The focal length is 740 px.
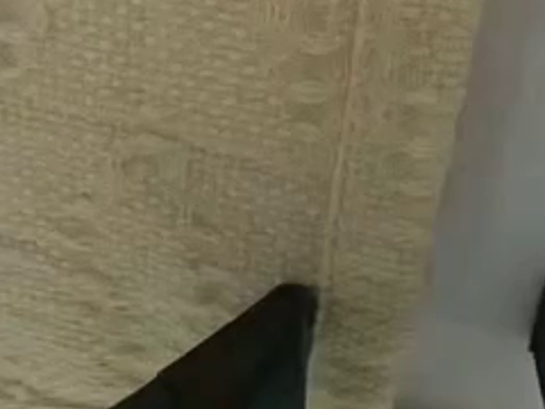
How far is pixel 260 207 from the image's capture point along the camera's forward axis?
103mm

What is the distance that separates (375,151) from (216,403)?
41 millimetres

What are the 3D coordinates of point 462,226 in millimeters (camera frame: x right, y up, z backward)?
(25, -3, -96)

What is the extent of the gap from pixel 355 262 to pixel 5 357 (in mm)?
62

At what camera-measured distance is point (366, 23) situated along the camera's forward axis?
0.290 ft

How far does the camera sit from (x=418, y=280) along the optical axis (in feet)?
0.338

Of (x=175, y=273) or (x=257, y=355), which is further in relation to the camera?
(x=175, y=273)

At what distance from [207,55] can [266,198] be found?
0.021 m

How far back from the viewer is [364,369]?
11.2 cm

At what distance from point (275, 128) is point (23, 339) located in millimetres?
58

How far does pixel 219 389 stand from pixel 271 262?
0.117 ft

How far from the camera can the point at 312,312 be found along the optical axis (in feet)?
0.343

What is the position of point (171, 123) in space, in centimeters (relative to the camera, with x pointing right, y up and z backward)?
(-1.3, 1.1, -10.0)

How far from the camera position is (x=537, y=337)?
0.101m

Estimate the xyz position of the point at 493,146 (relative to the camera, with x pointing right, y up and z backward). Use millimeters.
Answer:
(28, 7, -90)

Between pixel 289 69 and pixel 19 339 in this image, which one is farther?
pixel 19 339

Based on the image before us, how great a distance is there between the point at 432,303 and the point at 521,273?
0.014 meters

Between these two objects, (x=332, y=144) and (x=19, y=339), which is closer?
(x=332, y=144)

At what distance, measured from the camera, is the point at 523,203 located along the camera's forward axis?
0.303 ft

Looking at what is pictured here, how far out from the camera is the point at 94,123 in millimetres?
102

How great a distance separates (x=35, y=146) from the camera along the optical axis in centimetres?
10.5
